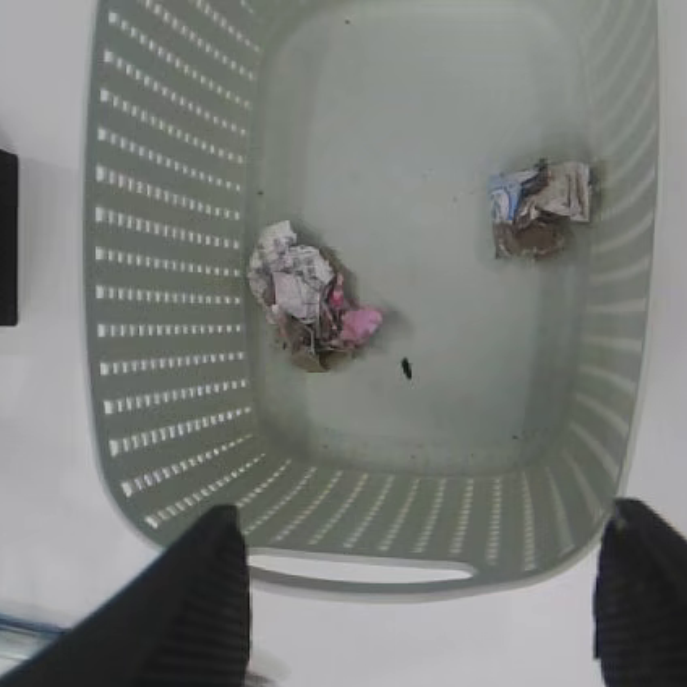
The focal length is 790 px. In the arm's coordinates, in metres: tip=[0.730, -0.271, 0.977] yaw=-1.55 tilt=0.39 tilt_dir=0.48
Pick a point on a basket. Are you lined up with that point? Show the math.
Basket: at (358, 120)
Spot straight below the gripper: (497, 389)
Offset right in the picture ≈ -0.054 m
Offset up in the picture ≈ 0.103 m
Picture right, in the arm's axes = (cos(yaw), sin(yaw)) = (cos(-1.55), sin(-1.55)) = (0.021, -1.000)
Picture up, in the arm's axes = (-sin(yaw), cos(yaw)) = (1.000, 0.021)
Move = offset right × picture right + offset up × picture up = -0.054 × (0.021, -1.000) + 0.103 × (1.000, 0.021) = (0.102, 0.056) m
Goal = tip + move = (0.730, -0.271) + (0.102, 0.056) = (0.832, -0.215) m
Distance to move = √(0.102² + 0.056²) = 0.116 m
Lined up (within 0.02 m)? 0.116 ≥ 0.02, so no
